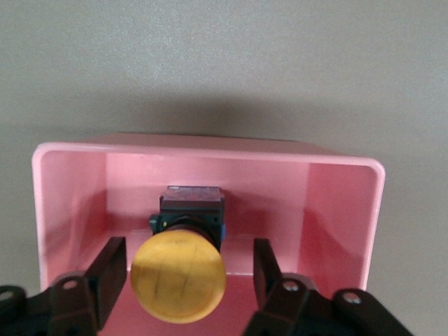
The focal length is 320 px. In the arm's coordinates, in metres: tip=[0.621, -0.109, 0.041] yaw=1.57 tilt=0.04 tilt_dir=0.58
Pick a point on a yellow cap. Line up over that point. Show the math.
Yellow cap: at (178, 287)
Spot straight below the gripper: (191, 254)
Gap right in the picture: about -0.003 m
Gap up in the picture: about 0.007 m (measured parallel to the ground, though from here the point appears below the landing spot)
Picture right, in the arm's axes = (cos(yaw), sin(yaw)) = (cos(1.57), sin(1.57)) = (0.001, 1.000)
Picture up, in the arm's axes = (-sin(yaw), cos(yaw)) = (-1.000, 0.001)
Move = gap right * picture right + gap up * picture up = -0.003 * (0.001, 1.000) + 0.007 * (-1.000, 0.001) = (-0.007, -0.003) m
New position = tip + move = (0.621, -0.109) + (-0.007, -0.003) = (0.614, -0.112) m
Distance to move = sqrt((-0.007)^2 + (-0.003)^2) = 0.008 m
Lined up to begin with (within 0.02 m)? 0.008 < 0.02, so yes
